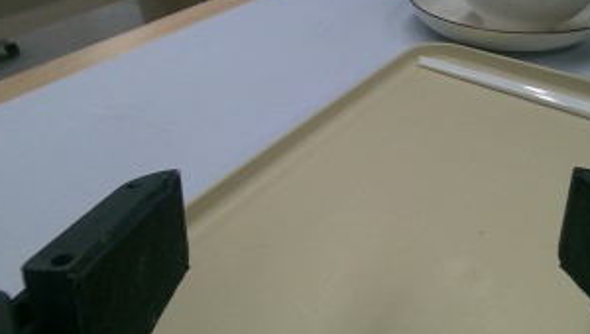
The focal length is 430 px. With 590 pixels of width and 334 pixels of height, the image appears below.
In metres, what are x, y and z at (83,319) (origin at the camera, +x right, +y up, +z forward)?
(-0.029, -0.021, 0.061)

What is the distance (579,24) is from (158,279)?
1.255 feet

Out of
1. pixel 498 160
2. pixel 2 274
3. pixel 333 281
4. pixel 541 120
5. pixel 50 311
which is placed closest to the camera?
pixel 50 311

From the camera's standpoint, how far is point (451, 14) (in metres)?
0.378

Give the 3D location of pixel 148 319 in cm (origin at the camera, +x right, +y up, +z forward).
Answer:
(-2.6, -2.7, 7.8)

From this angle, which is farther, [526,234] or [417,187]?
[417,187]

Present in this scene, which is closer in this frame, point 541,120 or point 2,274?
point 2,274

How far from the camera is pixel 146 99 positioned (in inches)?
13.33

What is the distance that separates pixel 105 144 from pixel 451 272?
23.4cm

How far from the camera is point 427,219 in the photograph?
0.708 feet

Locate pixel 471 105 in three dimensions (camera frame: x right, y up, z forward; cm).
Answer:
(12.3, 4.3, 28.9)

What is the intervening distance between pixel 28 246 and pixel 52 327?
20.2cm

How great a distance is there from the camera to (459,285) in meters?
0.185

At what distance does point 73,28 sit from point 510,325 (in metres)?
2.096

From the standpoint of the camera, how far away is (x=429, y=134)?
0.880 ft

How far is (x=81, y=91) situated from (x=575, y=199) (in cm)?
36.2

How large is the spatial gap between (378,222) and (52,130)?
244 millimetres

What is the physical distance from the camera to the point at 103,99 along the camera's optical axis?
1.131 feet

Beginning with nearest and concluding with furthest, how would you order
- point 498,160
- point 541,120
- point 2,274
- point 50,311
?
point 50,311 < point 2,274 < point 498,160 < point 541,120

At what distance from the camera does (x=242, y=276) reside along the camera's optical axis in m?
0.202

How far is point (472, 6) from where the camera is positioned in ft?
1.112

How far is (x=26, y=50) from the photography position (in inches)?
70.31

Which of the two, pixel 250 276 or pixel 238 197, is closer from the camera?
pixel 250 276
